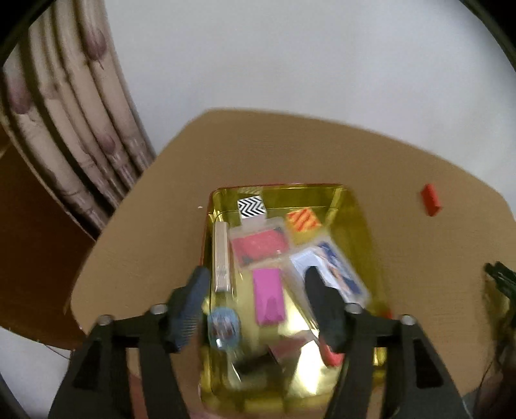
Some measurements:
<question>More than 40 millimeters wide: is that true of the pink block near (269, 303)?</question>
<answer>Nope</answer>
